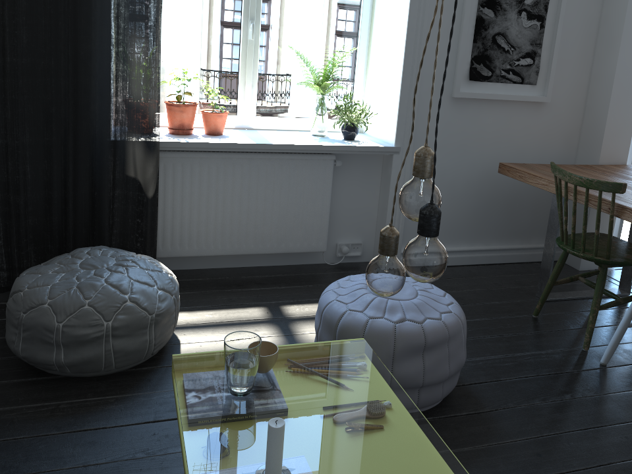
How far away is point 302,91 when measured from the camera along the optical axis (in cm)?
361

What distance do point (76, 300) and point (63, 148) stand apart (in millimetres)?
909

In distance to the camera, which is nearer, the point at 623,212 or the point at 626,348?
the point at 623,212

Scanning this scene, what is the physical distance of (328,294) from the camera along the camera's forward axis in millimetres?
2354

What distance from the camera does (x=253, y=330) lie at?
275 cm

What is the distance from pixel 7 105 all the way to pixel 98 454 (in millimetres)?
1600

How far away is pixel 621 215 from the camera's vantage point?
102 inches

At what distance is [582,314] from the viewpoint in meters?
3.21

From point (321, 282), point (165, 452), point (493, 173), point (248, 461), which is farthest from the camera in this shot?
point (248, 461)

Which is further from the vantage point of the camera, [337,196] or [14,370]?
[337,196]

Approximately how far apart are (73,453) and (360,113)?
2.31 m

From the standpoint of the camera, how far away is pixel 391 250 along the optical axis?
3.46 feet

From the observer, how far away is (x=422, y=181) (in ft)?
3.23

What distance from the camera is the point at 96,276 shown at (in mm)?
2293

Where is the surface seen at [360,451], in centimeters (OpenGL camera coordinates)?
(72, -348, -991)

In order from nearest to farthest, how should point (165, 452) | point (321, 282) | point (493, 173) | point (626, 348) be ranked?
point (165, 452)
point (626, 348)
point (321, 282)
point (493, 173)

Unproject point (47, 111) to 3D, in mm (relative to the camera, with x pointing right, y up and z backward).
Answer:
(-1247, 583, -2643)

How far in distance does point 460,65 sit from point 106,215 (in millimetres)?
2135

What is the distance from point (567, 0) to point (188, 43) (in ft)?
7.59

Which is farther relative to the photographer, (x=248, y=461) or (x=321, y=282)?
(x=248, y=461)

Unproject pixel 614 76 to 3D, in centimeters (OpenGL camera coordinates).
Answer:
(183, 98, -347)

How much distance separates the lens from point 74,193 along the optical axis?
2797mm

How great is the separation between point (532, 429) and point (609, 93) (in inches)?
90.3
